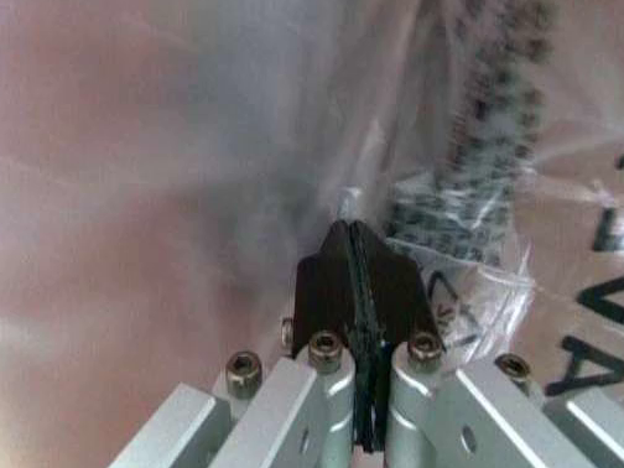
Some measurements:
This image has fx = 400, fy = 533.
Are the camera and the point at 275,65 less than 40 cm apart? yes
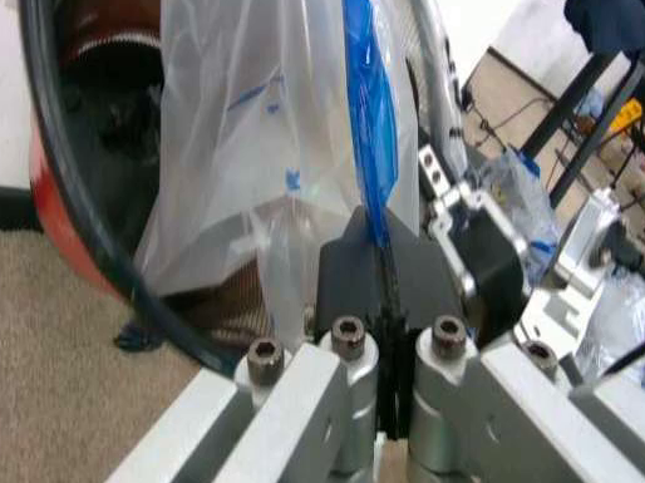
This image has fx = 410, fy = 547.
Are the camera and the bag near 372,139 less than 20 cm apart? yes
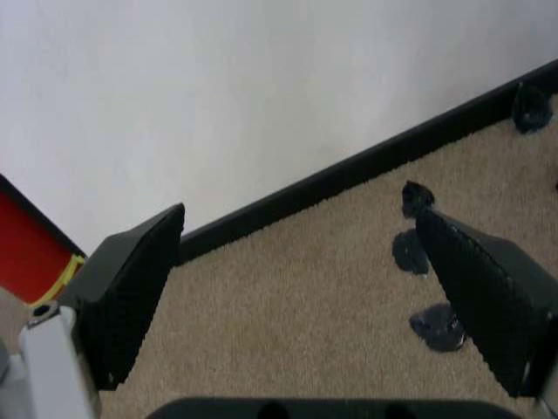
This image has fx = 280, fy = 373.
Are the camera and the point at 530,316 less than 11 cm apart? yes
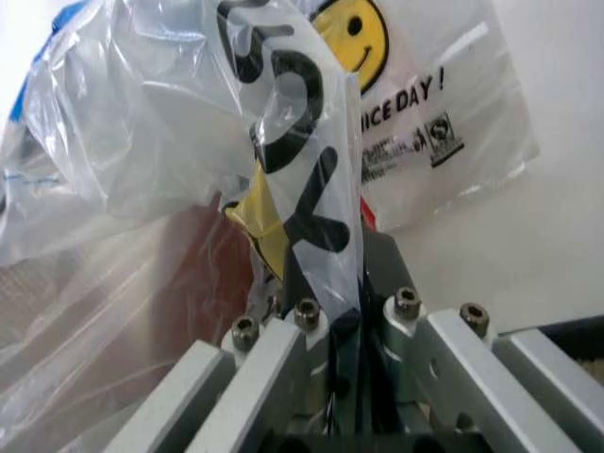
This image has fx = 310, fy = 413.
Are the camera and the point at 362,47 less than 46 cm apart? yes
